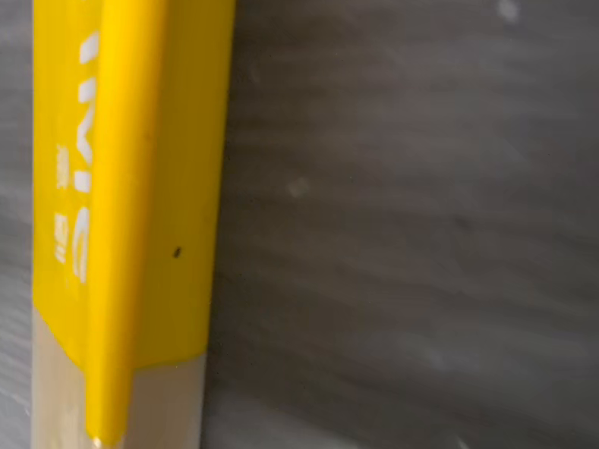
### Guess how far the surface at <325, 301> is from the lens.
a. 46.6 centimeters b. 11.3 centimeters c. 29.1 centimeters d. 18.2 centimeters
b. 11.3 centimeters

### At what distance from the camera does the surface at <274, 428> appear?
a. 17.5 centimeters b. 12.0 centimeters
b. 12.0 centimeters

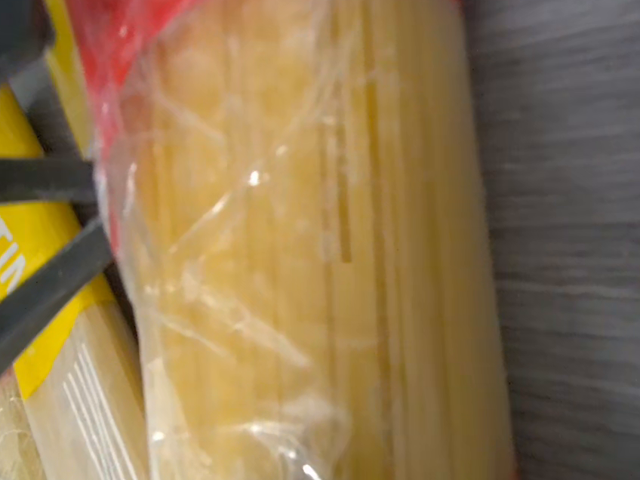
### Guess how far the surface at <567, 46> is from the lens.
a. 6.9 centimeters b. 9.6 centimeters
b. 9.6 centimeters

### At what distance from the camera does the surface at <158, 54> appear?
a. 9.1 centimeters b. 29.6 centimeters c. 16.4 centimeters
a. 9.1 centimeters

